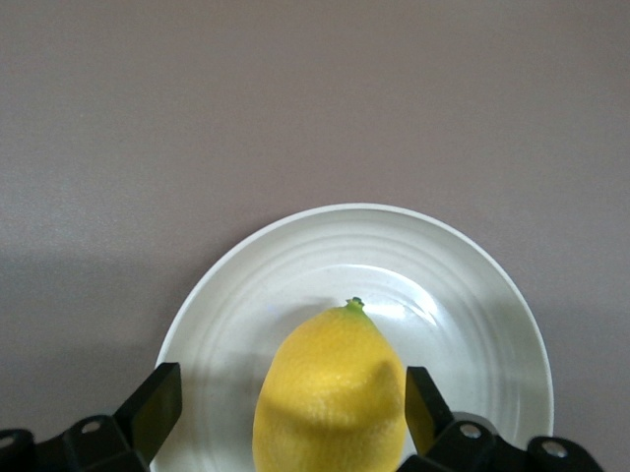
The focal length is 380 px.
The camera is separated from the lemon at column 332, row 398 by 0.137 meters.
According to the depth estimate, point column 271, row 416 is 0.143 meters from the camera.
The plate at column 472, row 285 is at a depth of 0.200 meters.
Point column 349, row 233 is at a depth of 0.193 meters.
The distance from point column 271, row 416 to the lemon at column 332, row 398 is 0.025 meters.
